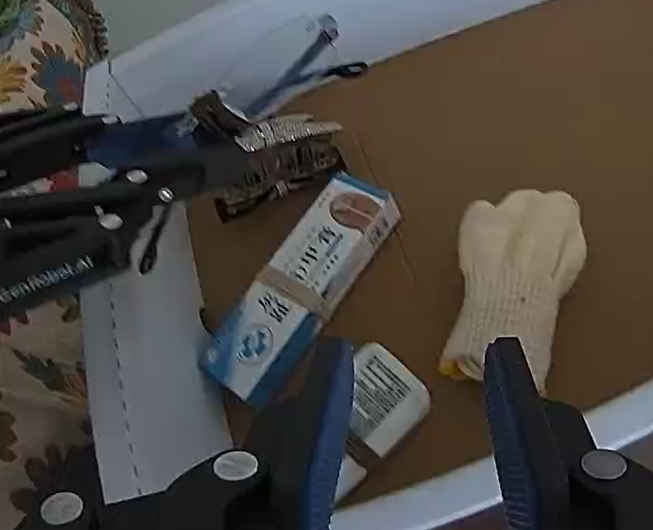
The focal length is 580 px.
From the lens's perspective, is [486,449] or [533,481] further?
[486,449]

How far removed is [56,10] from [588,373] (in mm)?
999

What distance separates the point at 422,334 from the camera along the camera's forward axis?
1.030 feet

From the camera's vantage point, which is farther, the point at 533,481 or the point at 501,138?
the point at 501,138

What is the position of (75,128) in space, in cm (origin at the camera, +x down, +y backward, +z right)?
(-5.6, -23.2, -11.1)

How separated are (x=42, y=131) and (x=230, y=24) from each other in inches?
6.69

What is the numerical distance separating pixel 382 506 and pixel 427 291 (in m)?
0.155

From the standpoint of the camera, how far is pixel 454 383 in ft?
0.971

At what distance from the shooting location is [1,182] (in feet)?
0.729

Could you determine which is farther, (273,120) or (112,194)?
(273,120)

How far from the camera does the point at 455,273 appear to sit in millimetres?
323

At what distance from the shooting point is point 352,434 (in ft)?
0.960

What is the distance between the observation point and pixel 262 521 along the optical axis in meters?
0.077

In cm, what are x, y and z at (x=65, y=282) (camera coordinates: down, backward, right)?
(0.7, -17.7, -8.5)

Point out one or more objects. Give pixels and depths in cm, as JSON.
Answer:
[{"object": "floral throw", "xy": [26, 88], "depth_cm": 76.5}, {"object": "small white pack", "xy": [390, 400], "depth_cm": 29.1}, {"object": "cream glove", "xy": [518, 277], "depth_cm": 27.5}, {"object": "blue-white carton", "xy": [300, 286], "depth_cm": 32.4}]

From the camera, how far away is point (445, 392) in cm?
29.6

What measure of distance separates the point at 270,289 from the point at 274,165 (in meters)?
0.084

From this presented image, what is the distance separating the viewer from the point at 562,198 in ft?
0.949
